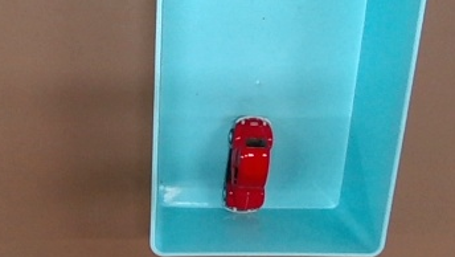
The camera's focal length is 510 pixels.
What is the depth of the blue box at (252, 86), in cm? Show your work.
Real span ≈ 25.6 cm
Opposite edges: (155, 84), (408, 91)
Span in the image = √((408 - 155)² + (91 - 84)²) = 253 px
Depth = focal length × real span / span in the image = 510 × 25.6 / 253 = 51.6 cm
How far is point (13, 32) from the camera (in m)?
0.55
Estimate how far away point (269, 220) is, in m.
0.59
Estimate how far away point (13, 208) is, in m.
0.60
